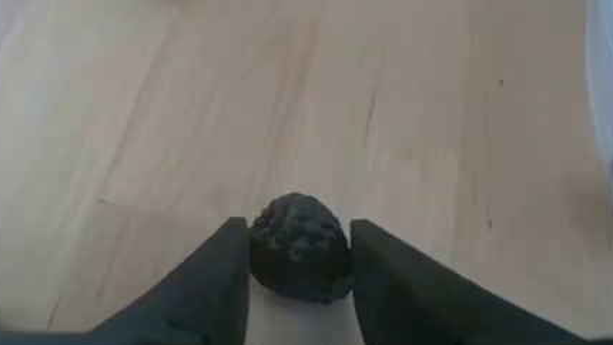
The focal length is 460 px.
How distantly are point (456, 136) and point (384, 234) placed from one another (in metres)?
0.042

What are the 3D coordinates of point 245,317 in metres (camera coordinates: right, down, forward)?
(-0.013, 0.030, 0.095)

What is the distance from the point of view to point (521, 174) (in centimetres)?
12.5

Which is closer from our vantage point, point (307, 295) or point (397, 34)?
point (307, 295)

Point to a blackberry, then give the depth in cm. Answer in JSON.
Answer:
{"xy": [300, 247], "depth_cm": 9.3}

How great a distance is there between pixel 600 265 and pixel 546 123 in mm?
39

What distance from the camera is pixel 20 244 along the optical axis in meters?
0.097

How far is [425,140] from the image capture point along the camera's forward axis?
0.407ft

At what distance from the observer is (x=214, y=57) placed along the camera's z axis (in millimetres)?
125

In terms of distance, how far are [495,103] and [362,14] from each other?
4.4 centimetres

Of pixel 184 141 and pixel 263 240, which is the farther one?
pixel 184 141

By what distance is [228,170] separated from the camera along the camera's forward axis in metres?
0.114

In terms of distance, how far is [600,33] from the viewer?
0.146m

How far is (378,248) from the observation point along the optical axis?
0.091 meters

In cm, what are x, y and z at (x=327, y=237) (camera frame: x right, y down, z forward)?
(0.4, 1.3, 9.4)

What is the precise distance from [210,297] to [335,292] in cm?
3.7

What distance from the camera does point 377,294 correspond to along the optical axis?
8.9cm
